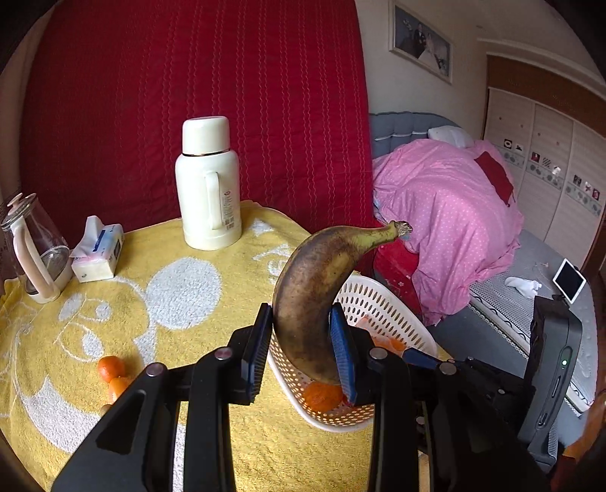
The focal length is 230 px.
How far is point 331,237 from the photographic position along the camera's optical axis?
0.125 metres

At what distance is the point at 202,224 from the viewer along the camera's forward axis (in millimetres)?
398

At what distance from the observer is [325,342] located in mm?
114

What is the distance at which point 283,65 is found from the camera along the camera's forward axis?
79.8 cm

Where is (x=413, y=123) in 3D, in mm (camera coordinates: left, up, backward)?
(-875, 982, -1459)

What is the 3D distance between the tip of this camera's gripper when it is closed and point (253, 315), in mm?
203

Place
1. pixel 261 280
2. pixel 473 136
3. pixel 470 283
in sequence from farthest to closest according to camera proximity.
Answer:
1. pixel 473 136
2. pixel 470 283
3. pixel 261 280

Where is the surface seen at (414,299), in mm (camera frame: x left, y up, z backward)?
(-586, -258, -1082)

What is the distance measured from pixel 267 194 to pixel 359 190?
0.498m

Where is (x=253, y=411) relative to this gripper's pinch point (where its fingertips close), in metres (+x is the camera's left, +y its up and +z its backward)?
(0.051, -0.139, -0.072)

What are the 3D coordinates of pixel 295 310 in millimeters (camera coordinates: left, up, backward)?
(3, -29, -111)

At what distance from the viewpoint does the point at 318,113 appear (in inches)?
37.30

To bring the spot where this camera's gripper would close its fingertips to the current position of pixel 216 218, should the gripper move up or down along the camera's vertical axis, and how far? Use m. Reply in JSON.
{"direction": "up", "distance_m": 0.086}

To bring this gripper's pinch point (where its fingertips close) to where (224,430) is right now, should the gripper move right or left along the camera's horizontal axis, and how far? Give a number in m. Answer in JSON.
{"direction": "left", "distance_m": 0.021}

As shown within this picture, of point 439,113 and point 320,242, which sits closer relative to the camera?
point 320,242

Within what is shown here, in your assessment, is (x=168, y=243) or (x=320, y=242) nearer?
(x=320, y=242)

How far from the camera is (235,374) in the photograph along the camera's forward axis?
0.236 feet

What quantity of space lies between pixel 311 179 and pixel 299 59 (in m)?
0.606

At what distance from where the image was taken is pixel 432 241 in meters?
0.958

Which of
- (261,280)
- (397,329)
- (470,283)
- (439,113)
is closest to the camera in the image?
(397,329)

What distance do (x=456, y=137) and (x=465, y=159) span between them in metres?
0.628

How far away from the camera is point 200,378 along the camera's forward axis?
0.063 meters

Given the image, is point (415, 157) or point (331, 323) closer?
point (331, 323)

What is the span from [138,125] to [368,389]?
3.269ft

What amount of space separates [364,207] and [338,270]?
1.169 meters

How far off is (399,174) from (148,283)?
4.469 ft

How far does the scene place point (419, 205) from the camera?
3.414 feet
